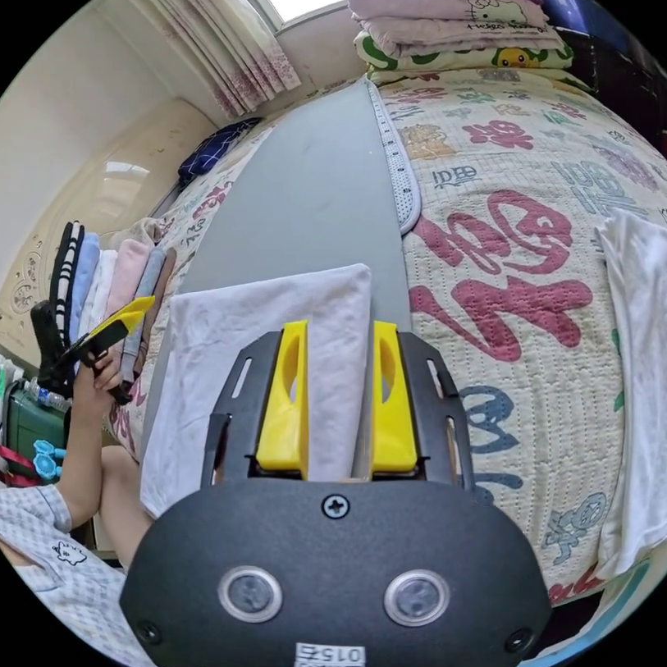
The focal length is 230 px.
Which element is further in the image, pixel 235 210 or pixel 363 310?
pixel 235 210

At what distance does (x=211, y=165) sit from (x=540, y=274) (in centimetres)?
145.7

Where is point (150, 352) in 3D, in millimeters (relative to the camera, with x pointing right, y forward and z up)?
(-434, 452, -46)

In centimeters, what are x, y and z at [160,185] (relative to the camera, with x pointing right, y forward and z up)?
(-108.5, 102.7, 90.5)

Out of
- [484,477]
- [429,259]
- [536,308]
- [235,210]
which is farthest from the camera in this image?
[235,210]

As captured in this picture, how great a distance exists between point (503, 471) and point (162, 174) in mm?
1875

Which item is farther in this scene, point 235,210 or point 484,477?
point 235,210

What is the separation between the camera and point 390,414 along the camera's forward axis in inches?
2.81

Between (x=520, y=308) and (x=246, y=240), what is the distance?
1.375ft

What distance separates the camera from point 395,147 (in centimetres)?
34.2

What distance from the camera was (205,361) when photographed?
0.872 ft

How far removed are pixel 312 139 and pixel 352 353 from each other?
0.63 m

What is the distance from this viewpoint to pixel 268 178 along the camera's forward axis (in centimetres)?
48.0

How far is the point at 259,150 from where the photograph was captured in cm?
67.2

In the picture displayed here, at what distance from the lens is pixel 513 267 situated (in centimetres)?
19.3

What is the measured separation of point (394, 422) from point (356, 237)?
25.1 cm

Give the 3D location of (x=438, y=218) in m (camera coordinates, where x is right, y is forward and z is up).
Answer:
(0.130, 0.250, 0.142)

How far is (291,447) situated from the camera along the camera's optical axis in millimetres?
63

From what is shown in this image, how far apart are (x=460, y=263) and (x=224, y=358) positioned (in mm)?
288

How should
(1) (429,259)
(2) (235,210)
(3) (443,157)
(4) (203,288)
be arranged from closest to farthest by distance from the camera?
(1) (429,259) < (3) (443,157) < (4) (203,288) < (2) (235,210)

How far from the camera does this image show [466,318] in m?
0.20

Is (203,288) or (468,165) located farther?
(203,288)

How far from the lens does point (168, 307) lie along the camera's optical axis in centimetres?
49.0
